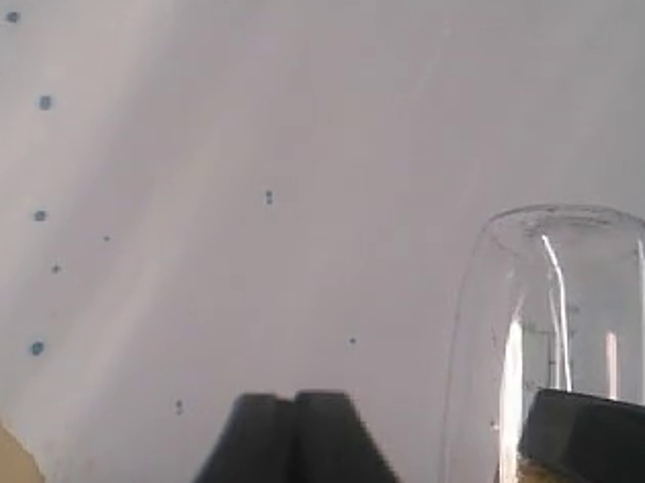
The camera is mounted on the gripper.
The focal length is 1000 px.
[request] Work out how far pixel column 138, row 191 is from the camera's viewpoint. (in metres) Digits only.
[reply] 0.750
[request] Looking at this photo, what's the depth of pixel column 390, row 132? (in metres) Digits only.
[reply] 0.790
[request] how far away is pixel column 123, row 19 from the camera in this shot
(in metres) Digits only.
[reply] 0.709
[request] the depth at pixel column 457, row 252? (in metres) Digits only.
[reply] 0.839
